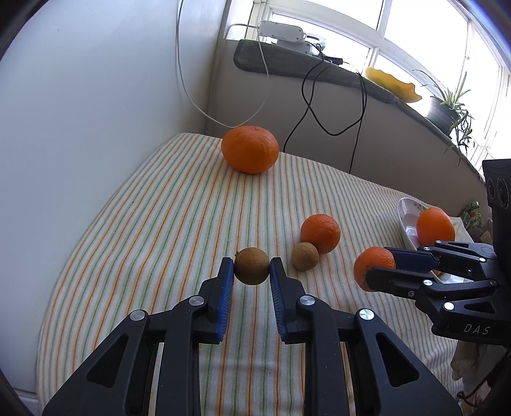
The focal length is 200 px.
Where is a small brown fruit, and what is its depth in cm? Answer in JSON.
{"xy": [252, 262], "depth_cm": 11.7}
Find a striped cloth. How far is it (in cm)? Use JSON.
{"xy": [185, 211], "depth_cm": 18.3}
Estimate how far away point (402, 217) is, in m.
0.226
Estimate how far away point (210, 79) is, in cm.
38.5
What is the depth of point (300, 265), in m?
0.155
